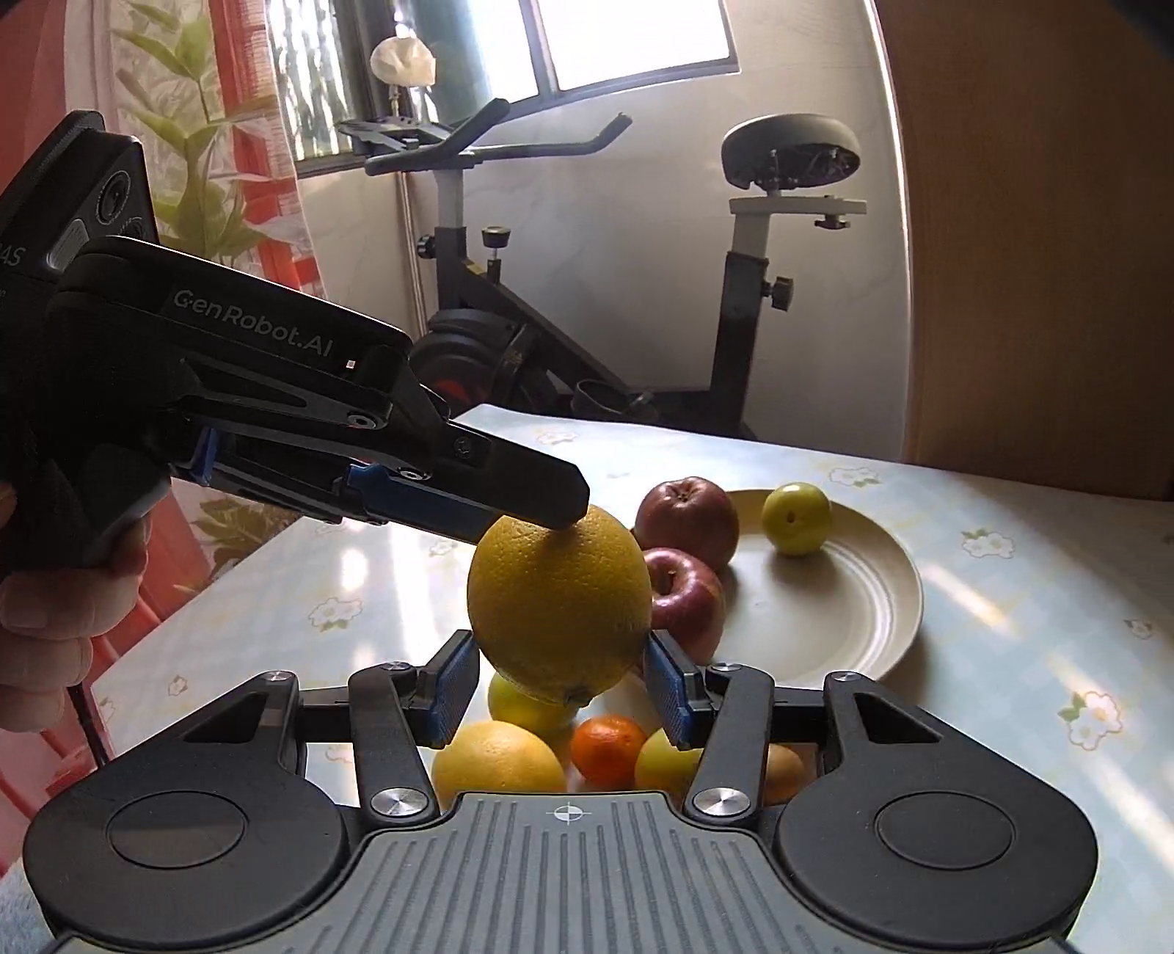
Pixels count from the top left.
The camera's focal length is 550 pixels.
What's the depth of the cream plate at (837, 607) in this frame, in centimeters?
29.1 cm
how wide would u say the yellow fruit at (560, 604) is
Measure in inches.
1.7 in
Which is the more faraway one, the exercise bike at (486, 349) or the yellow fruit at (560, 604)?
the exercise bike
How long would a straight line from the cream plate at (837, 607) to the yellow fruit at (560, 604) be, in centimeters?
23.8 cm
